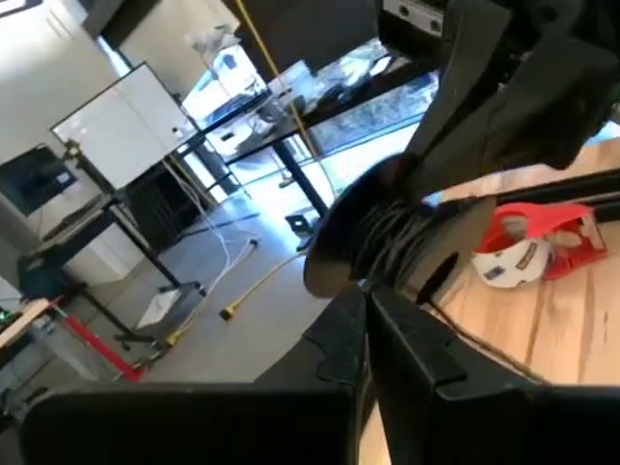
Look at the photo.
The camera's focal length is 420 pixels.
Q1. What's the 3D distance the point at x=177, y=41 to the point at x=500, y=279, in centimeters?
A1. roughly 402.5 centimeters

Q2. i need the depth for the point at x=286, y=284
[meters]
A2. roughly 2.583 meters

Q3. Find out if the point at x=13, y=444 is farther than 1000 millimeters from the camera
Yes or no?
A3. yes

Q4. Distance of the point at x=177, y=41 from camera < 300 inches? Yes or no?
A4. yes

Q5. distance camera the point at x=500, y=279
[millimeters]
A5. roughly 446 millimeters

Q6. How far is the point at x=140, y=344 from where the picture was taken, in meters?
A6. roughly 3.006 meters

